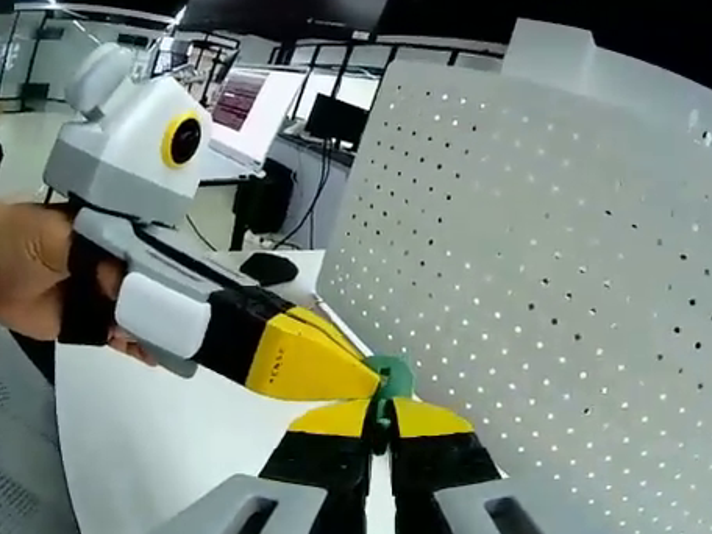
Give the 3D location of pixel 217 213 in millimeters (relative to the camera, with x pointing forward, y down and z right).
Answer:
(2595, -437, -1168)

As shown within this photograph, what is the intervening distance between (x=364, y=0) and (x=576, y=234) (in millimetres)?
522

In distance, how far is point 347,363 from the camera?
0.111m

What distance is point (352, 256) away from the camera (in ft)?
1.469

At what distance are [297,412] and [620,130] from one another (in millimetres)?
395

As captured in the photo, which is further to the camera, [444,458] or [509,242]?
[509,242]

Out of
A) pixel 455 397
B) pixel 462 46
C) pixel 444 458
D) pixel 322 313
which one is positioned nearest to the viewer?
pixel 444 458

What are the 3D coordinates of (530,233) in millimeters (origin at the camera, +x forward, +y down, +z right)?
(263, -28, 154)

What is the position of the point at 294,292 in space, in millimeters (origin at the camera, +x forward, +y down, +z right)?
(515, 41, -97)

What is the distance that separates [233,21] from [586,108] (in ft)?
2.418

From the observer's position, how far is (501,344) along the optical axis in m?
0.288

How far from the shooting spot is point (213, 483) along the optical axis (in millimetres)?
207

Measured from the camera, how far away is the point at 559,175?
9.33 inches

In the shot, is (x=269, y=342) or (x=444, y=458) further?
(x=269, y=342)

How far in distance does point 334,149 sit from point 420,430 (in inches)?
109.29

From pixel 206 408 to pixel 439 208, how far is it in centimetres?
31.0

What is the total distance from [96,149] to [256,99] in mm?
702

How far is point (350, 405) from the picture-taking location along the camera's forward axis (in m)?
0.102

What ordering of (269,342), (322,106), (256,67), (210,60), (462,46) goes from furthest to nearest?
1. (210,60)
2. (462,46)
3. (322,106)
4. (256,67)
5. (269,342)

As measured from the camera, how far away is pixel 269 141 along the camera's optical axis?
64.1 centimetres

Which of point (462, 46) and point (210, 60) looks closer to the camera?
point (462, 46)

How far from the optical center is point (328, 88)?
5036 millimetres

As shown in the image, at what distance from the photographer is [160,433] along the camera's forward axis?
0.226 metres
